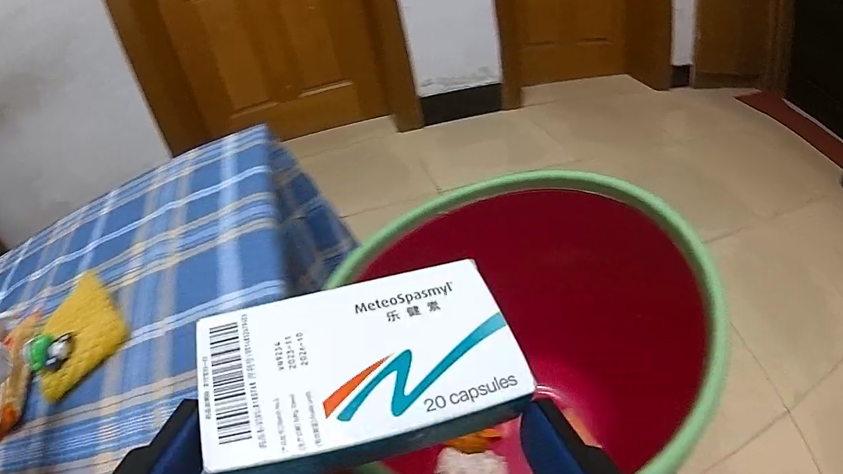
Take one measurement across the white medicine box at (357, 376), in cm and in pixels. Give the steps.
Actual size ≈ 5.0 cm
Edges: (337, 287), (377, 460)
Size in the image = √((377 - 337)² + (460 - 287)²) = 178 px
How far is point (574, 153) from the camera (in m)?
1.267
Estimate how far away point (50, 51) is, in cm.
105.8
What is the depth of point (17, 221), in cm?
145.8
